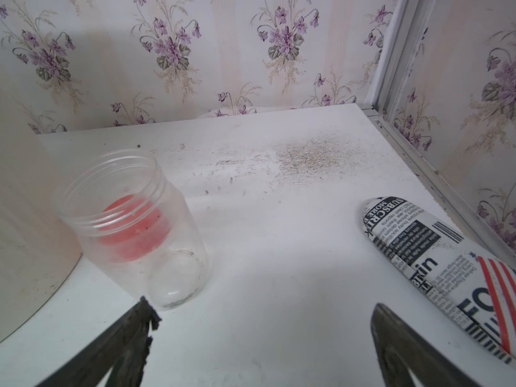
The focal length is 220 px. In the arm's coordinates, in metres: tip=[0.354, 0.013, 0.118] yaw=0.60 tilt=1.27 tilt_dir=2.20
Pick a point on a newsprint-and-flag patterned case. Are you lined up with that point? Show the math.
Newsprint-and-flag patterned case: at (449, 261)
Going straight down, the gripper lands at: (268, 368)
Offset right in the image ≈ 0.156 m
Offset up in the image ≈ 0.064 m
Image right, in the arm's axes = (cos(yaw), sin(yaw)) = (cos(0.60), sin(0.60)) = (0.825, 0.565)
Image up, in the arm's axes = (-sin(yaw), cos(yaw)) = (-0.565, 0.825)
Move = offset right * image right + offset up * image up = 0.156 * (0.825, 0.565) + 0.064 * (-0.565, 0.825) = (0.093, 0.141) m
Goal = tip + move = (0.354, 0.013) + (0.093, 0.141) = (0.447, 0.154) m
Distance to move = sqrt(0.093^2 + 0.141^2) = 0.169 m
Lined up (within 0.02 m)? 0.169 >= 0.02, so no
